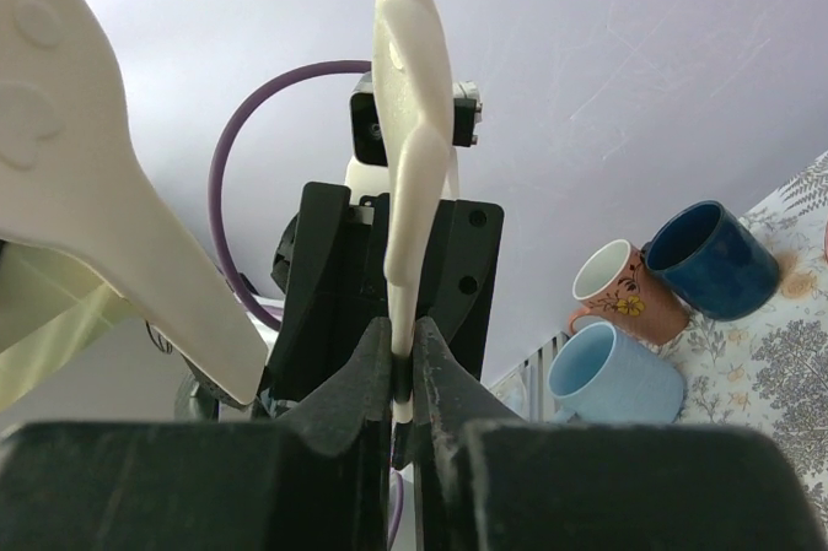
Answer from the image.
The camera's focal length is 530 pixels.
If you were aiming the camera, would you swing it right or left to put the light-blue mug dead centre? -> right
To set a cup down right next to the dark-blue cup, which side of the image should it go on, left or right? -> right
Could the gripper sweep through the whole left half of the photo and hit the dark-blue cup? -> no
